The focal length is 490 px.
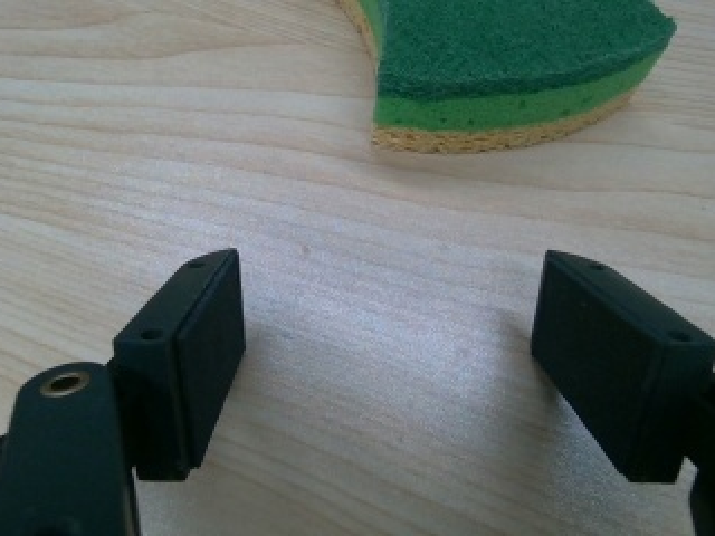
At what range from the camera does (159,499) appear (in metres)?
0.092

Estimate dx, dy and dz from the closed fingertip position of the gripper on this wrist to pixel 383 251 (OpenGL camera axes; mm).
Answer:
(-1, 11, -6)

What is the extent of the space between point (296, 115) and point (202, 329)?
8.6 cm

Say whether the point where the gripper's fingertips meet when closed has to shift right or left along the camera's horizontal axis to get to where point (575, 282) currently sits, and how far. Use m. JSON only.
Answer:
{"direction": "right", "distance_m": 0.029}

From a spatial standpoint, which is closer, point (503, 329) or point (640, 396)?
point (640, 396)

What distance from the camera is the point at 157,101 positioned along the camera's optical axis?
0.141 meters

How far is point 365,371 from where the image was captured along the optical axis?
10.5cm

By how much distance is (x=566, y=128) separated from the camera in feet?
0.435

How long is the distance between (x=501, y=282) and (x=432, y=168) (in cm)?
3.7

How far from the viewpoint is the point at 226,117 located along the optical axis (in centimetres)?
13.9

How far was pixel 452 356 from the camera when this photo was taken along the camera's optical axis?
0.107 meters

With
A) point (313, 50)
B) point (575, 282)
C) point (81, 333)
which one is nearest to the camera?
point (575, 282)

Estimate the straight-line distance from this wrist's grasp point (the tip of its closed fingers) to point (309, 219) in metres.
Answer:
0.029

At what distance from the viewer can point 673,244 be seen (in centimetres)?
12.2

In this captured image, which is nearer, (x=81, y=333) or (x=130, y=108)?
(x=81, y=333)

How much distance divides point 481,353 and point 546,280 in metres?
0.025

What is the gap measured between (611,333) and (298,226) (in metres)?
0.075

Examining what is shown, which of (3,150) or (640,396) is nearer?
(640,396)

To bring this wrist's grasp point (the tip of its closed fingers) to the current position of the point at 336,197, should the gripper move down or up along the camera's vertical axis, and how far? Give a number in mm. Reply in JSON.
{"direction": "up", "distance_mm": 25}

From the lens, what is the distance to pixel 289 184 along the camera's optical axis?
5.03 inches

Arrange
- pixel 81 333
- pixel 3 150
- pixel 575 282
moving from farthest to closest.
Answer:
pixel 3 150, pixel 81 333, pixel 575 282

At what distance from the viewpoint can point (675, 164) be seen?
134 mm

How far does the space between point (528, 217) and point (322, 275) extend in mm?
55

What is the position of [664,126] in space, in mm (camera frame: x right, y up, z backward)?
(89, 41, -141)

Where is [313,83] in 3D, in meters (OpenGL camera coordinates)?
(-0.013, 0.056, -0.146)

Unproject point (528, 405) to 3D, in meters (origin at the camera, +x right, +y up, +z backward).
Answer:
(0.036, -0.029, -0.102)

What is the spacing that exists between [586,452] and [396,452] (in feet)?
0.126
